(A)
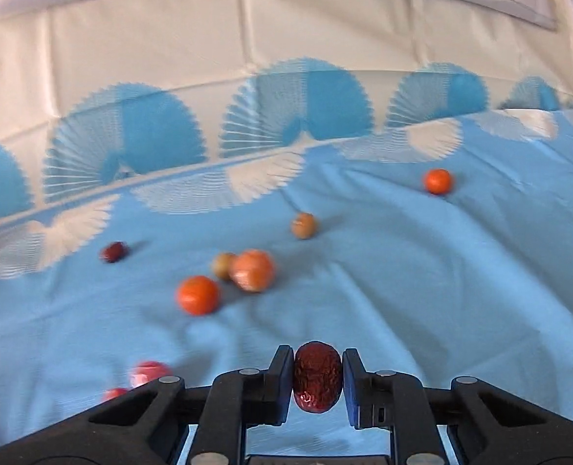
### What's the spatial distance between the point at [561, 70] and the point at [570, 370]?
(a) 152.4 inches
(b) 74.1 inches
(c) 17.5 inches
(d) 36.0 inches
(d) 36.0 inches

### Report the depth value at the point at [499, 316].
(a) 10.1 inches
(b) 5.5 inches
(a) 10.1 inches

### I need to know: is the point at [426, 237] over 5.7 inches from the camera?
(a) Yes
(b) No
(a) Yes

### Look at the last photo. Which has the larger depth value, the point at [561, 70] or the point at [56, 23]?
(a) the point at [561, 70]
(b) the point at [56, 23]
(a) the point at [561, 70]

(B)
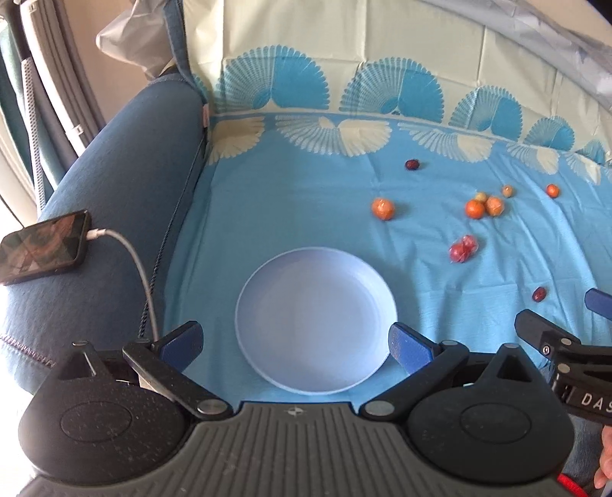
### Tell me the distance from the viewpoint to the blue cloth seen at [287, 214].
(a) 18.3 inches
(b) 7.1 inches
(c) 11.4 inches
(a) 18.3 inches

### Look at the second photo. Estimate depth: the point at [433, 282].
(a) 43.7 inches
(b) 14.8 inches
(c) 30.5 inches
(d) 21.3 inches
(b) 14.8 inches

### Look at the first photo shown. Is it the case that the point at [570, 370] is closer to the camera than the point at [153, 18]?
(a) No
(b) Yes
(b) Yes

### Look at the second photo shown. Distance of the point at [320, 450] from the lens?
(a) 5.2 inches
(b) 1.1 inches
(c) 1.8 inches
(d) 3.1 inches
(c) 1.8 inches

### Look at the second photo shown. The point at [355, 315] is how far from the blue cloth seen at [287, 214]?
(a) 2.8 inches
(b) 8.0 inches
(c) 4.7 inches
(b) 8.0 inches

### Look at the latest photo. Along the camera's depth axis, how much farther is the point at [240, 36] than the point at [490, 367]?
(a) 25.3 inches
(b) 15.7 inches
(b) 15.7 inches

